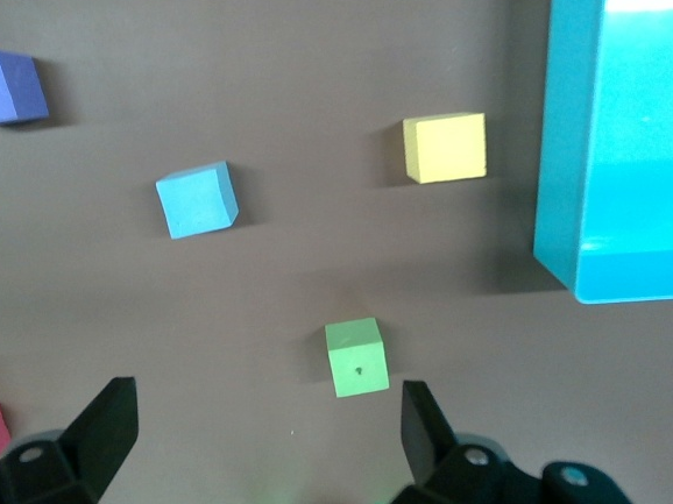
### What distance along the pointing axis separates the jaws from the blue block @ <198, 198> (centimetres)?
28.8 cm

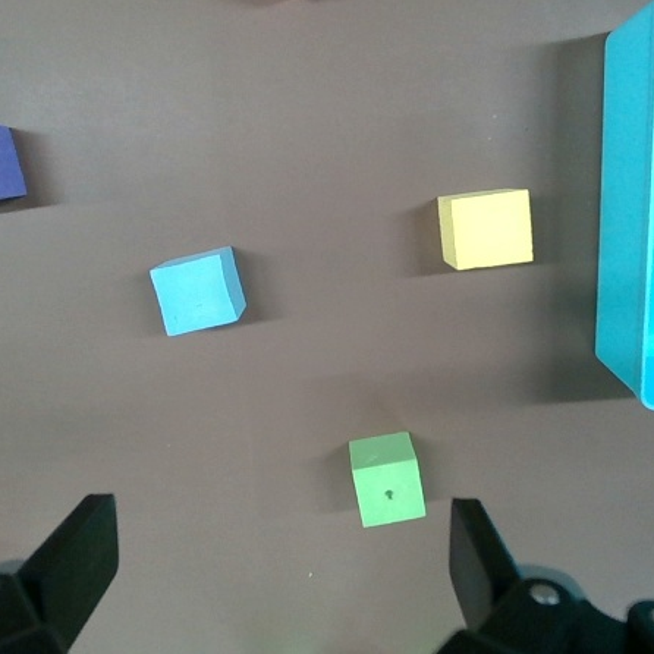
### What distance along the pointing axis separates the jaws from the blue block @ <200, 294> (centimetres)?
32.4 cm

